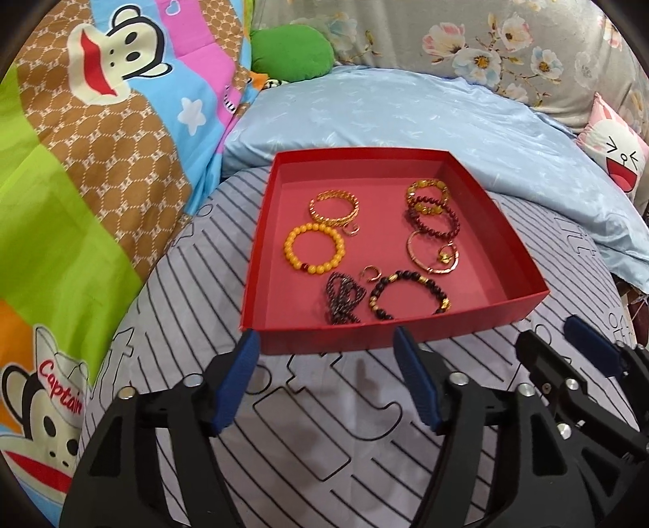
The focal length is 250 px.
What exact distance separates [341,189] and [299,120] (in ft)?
0.636

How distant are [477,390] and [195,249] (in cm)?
28.0

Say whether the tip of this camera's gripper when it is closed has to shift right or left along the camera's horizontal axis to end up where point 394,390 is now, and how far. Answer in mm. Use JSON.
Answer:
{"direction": "right", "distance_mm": 51}

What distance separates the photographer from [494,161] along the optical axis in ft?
1.038

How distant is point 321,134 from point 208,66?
0.857ft

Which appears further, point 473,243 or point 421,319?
point 473,243

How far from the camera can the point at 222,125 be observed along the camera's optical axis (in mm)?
367

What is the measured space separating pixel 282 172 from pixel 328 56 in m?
0.807

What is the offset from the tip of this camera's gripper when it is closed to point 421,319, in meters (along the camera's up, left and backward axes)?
(0.001, -0.060, -0.012)

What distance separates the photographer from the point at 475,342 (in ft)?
0.572

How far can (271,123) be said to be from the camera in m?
0.395

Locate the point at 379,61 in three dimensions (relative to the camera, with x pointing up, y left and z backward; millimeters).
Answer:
(834, -226, -761)

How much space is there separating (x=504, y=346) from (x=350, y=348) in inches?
5.47

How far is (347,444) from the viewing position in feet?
0.446

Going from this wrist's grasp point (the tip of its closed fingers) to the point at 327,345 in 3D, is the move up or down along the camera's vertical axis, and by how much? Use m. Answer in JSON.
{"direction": "down", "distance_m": 0.022}

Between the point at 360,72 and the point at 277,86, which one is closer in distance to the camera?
the point at 277,86

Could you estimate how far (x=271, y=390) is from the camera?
16.3cm

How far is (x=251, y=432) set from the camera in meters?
0.142

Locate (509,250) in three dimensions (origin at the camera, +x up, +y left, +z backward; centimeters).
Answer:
(1.3, -18.2, -19.6)

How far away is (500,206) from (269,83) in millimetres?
745

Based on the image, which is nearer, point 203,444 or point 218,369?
point 203,444

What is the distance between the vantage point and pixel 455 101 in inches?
21.94

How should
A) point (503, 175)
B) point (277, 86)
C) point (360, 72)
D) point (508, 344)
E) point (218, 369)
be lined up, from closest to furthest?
point (218, 369), point (508, 344), point (503, 175), point (277, 86), point (360, 72)

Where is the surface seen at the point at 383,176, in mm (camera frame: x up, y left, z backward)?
(120, -81, -322)

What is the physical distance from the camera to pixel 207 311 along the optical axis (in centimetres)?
20.7

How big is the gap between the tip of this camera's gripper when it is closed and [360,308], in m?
0.078

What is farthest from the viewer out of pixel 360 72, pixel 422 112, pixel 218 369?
pixel 360 72
